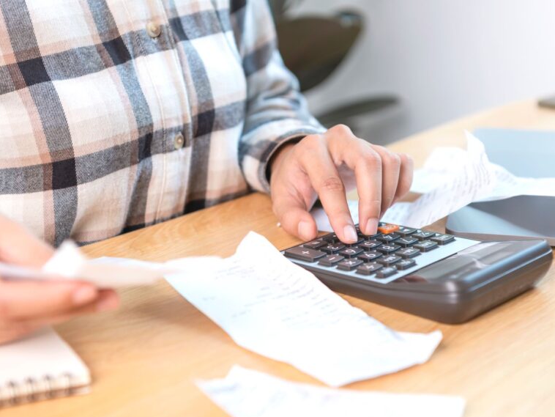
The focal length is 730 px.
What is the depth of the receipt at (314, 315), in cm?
48.3
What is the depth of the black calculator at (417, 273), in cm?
52.0
